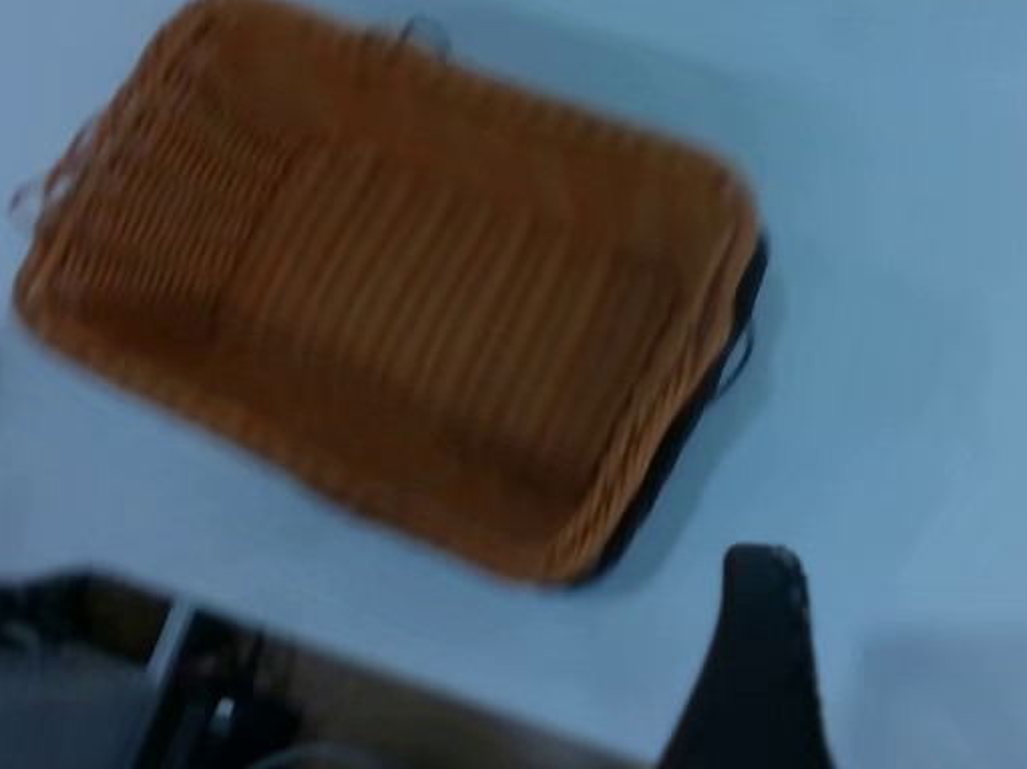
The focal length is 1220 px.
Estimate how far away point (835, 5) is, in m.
0.610
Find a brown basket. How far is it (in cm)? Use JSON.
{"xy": [398, 290], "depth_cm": 61.0}
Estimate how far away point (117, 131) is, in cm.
55.1
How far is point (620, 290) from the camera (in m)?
0.590
